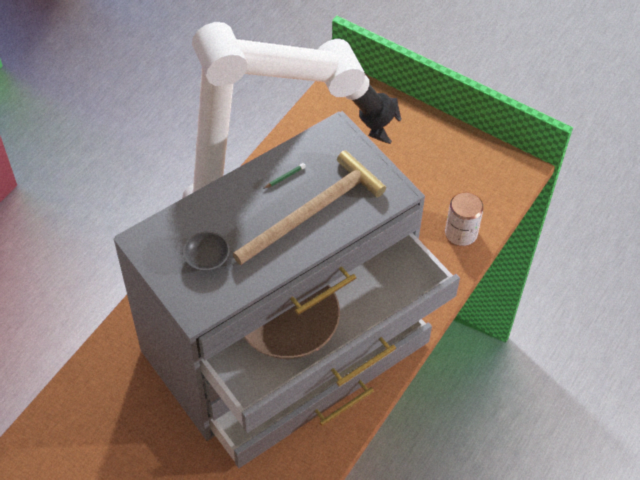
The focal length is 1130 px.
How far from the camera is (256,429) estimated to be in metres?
2.275

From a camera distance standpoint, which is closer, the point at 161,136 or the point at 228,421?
the point at 228,421

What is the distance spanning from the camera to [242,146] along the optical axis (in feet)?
12.432

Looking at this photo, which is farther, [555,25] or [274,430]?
[555,25]

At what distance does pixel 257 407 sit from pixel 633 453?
1603mm

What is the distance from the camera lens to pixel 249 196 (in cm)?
210.1

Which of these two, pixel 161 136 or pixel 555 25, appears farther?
pixel 555 25

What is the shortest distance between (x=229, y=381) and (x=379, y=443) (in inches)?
47.93

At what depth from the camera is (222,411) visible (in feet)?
7.185

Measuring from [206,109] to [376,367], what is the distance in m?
0.626

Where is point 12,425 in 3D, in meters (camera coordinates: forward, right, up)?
(2.288, -0.622, -0.375)

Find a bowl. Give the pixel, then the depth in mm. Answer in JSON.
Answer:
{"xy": [206, 251], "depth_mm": 2025}

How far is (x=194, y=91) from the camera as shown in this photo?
3925 mm

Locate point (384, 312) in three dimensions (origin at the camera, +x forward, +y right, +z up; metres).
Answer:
(2.149, 0.123, -0.138)

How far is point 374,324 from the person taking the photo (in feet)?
6.798

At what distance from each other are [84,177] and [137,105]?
0.345 metres

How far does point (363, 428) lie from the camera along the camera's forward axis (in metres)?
2.294

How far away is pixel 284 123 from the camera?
274.6cm
